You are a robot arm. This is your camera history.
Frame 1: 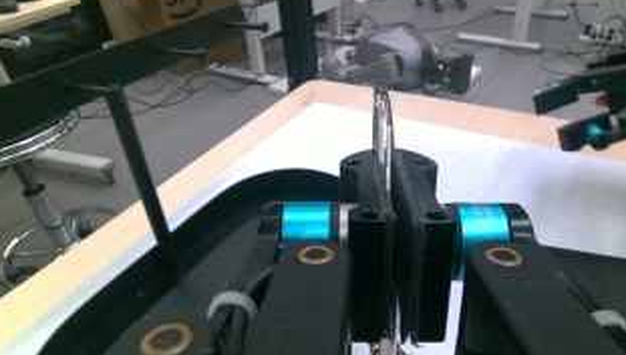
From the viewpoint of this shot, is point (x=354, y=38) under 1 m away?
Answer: Nope.
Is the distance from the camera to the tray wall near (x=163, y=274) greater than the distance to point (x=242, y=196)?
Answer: Nope.
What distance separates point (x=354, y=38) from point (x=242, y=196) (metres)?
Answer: 2.36
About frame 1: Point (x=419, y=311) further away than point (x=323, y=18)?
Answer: Nope.
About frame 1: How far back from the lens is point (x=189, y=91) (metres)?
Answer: 2.32
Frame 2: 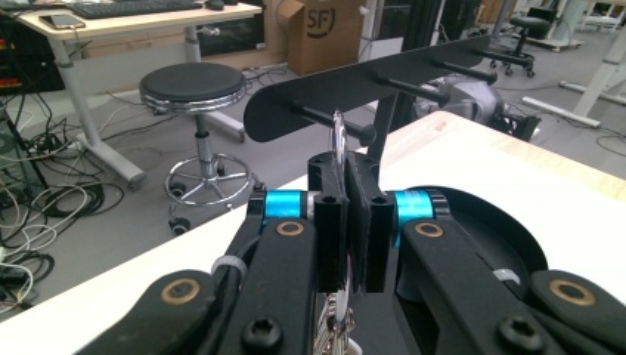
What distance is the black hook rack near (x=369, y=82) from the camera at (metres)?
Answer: 0.17
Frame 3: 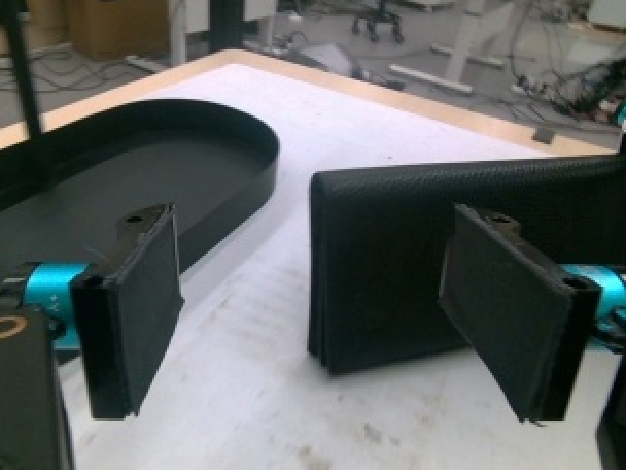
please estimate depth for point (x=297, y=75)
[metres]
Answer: 0.61
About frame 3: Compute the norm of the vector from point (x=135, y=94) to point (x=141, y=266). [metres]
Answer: 0.49
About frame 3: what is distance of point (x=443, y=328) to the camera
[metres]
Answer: 0.23
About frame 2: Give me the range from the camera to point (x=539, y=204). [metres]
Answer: 0.40
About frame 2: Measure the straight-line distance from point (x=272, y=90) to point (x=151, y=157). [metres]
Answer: 1.57
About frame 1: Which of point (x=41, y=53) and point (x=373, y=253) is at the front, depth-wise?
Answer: point (x=373, y=253)
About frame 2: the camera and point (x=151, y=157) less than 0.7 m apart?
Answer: Nope.
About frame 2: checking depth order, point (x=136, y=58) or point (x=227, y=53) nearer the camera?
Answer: point (x=136, y=58)
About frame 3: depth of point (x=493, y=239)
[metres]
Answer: 0.09
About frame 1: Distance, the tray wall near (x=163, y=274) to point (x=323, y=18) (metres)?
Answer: 2.68
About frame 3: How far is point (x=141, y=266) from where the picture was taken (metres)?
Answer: 0.08
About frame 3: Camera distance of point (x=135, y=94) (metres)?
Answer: 0.50
